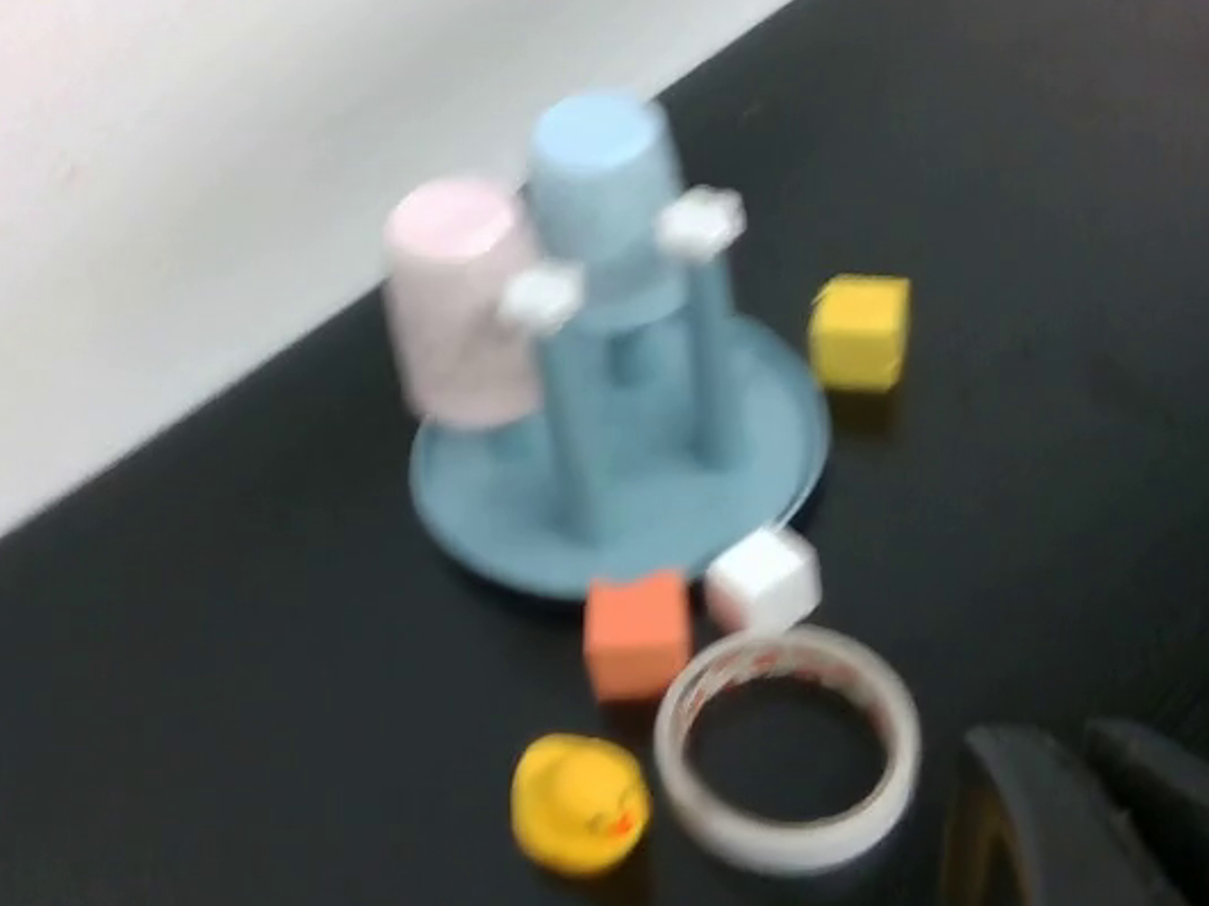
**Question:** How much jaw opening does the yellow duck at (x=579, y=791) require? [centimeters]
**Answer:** around 5.1 cm

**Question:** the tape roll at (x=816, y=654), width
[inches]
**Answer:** around 3.7 in

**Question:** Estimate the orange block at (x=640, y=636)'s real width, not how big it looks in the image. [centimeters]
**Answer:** around 3.9 cm

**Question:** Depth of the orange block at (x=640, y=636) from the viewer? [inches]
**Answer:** around 20.8 in

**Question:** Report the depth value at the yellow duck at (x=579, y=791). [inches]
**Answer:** around 19.4 in

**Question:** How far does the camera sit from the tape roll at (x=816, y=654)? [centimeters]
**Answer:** around 53.1 cm

